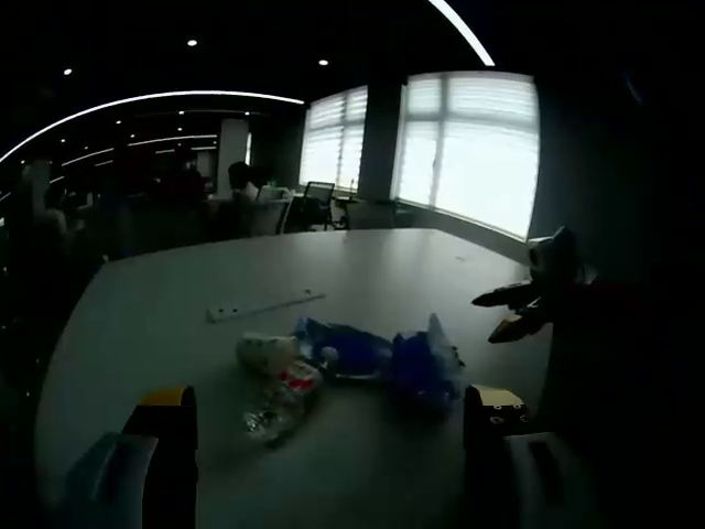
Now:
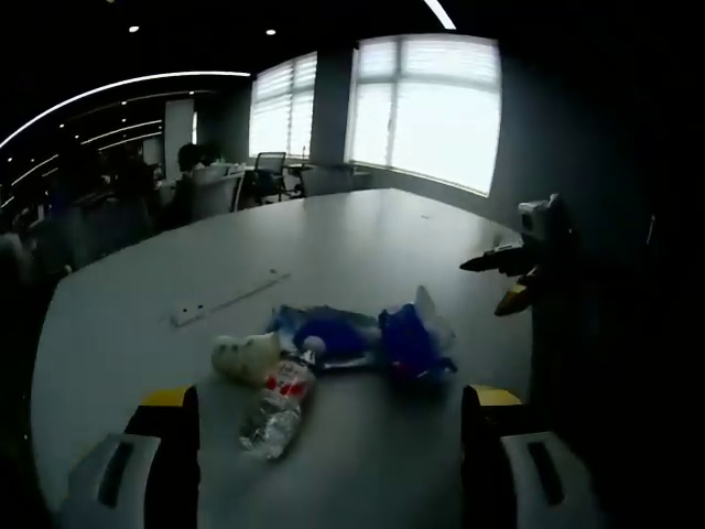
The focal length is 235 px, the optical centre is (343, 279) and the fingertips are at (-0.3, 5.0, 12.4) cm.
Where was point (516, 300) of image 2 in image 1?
[510, 328]
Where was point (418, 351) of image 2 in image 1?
[422, 372]
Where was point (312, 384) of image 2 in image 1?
[320, 383]
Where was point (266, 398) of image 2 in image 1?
[275, 387]
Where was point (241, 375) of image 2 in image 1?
[260, 365]
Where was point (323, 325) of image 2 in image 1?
[341, 340]
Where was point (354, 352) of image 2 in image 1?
[366, 368]
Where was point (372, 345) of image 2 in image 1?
[383, 364]
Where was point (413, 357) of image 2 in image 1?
[417, 377]
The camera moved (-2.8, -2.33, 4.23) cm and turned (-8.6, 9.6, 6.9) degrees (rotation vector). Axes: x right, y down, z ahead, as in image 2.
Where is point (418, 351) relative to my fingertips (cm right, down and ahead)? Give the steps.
Match in image 1: (422, 372)
Lens distortion: too large to triangulate
Depth by eye ≈ 29.9 cm
Right of the camera ≈ 10.3 cm
Down from the camera ≈ 9.7 cm
Offset = (right, down, depth) - fingertips = (10.3, 9.7, 29.9) - (-0.3, 5.0, 12.4) = (10.6, 4.7, 17.5) cm
Between the fingers? no
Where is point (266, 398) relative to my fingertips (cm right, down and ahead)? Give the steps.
Match in image 1: (275, 387)
Lens distortion: noticeable, but triangulation still works here
Corrected for the turn = (275, 387) rotated by (8.6, -9.6, -6.9) degrees = (247, 361)
Parallax in y = 361 - 398 = -37 px
Pixels from centre = 361 - 279 = 82 px
Depth = (focal length × move down - pixels from centre × move ahead) / parallax = (235 × (-2.33) - 82 × 4.23) / (-37) = (-547.55 - 346.86) / (-37) = -894.41 / (-37) = 24.2 cm
Right of the camera ≈ -9.1 cm
Down from the camera ≈ 14.1 cm
Offset = (right, down, depth) - fingertips = (-9.1, 14.1, 24.2) - (-0.3, 5.0, 12.4) = (-8.8, 9.1, 11.8) cm
Between the fingers? no
